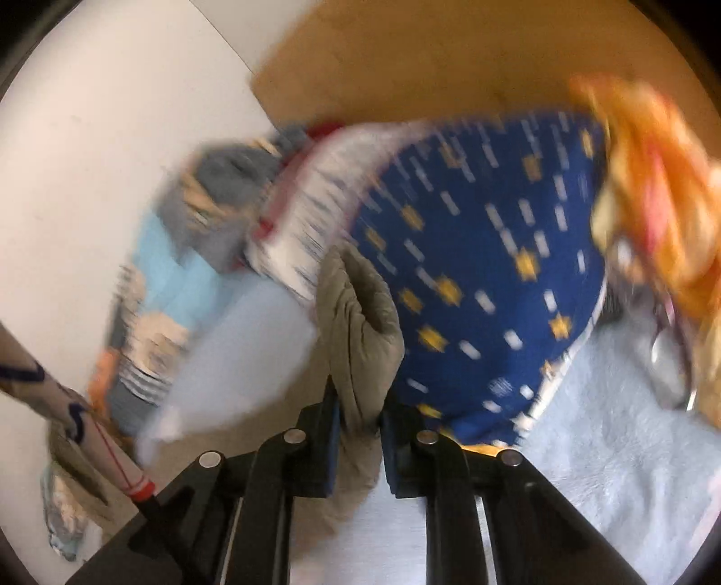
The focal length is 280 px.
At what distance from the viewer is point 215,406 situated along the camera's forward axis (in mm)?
329

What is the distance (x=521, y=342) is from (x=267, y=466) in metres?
0.150

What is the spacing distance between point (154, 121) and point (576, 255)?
107.8cm

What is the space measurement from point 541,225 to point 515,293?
0.164 feet

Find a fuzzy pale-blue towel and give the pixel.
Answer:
[608,427]

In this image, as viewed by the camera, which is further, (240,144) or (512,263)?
(240,144)

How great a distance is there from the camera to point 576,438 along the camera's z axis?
12.5cm

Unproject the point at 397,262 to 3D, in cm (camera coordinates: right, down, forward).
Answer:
(3.1, -3.7, 20.5)

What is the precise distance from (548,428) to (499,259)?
4.62 inches

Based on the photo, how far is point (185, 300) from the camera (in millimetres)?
439

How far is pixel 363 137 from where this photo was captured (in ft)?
1.139

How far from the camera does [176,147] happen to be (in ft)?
2.129

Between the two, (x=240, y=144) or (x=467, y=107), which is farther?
(x=240, y=144)

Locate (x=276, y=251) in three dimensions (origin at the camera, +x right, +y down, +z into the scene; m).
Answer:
(-0.124, -0.094, 0.412)

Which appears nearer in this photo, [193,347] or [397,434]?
[397,434]

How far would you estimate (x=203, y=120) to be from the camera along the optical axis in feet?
2.162

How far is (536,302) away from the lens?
0.465 feet

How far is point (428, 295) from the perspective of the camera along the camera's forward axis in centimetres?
18.1
